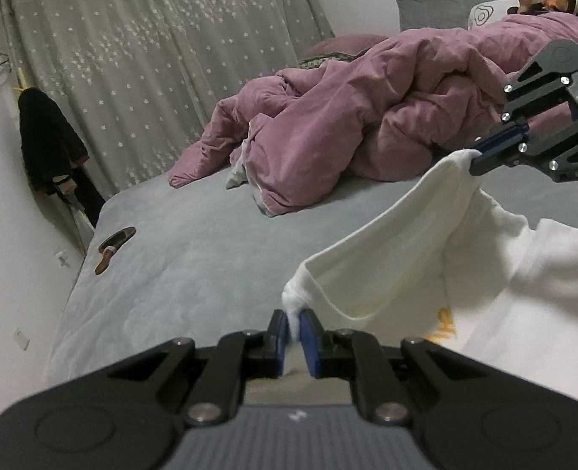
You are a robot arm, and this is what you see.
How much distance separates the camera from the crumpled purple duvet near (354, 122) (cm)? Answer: 47.5 centimetres
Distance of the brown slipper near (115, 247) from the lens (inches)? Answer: 29.7 inches
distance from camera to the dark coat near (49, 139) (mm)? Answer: 1581 millimetres
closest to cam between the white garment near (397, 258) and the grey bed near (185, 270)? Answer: the white garment
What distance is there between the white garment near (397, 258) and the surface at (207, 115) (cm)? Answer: 232.2 centimetres
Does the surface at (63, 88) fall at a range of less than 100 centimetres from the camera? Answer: no
